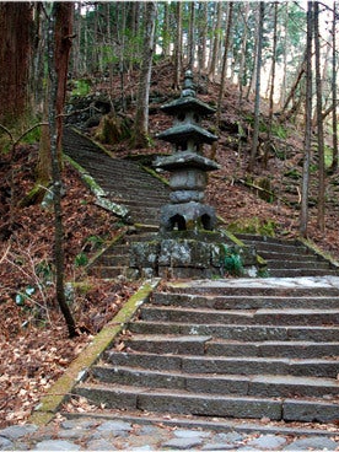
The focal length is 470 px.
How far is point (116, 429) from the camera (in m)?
4.34
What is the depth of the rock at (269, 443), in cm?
396.6
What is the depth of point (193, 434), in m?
4.23
